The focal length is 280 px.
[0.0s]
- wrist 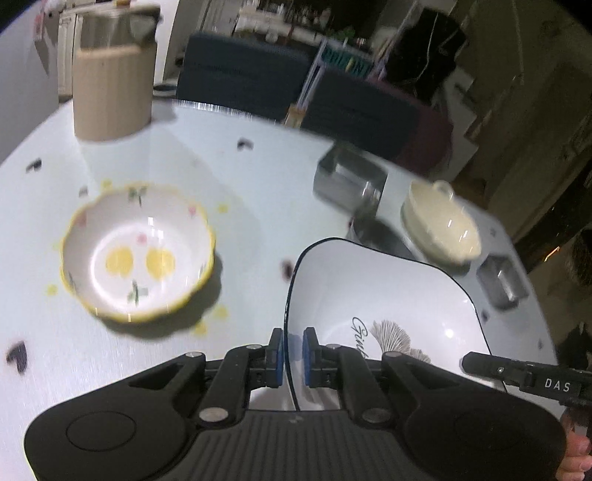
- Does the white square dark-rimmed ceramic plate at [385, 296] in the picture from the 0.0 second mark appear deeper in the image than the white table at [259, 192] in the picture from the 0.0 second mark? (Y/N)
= N.
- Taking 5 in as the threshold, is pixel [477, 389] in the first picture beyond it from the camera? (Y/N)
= N.
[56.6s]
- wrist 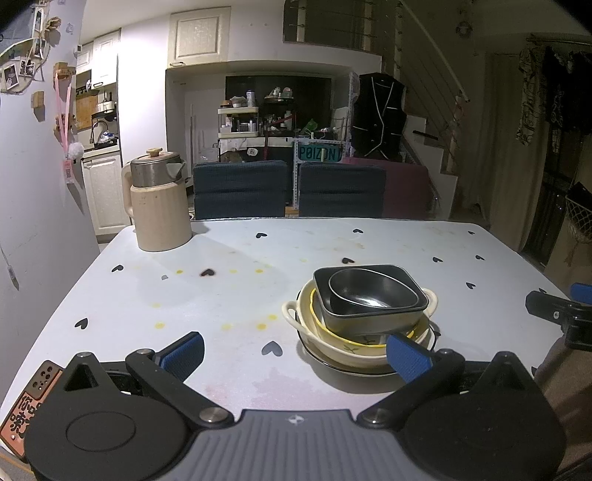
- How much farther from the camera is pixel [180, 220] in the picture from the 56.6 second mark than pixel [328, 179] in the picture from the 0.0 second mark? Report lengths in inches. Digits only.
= 8.4
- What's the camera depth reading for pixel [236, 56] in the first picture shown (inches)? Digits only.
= 24.6
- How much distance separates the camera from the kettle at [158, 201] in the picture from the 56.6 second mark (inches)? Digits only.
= 20.9
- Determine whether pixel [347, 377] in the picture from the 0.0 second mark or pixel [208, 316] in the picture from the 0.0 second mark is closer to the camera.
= pixel [347, 377] in the picture from the 0.0 second mark
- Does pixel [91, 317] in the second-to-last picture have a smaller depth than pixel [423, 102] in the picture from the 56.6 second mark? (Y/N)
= Y.
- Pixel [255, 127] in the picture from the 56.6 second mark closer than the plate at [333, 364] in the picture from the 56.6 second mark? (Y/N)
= N.
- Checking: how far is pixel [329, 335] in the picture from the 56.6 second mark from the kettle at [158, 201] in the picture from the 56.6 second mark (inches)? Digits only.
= 18.1
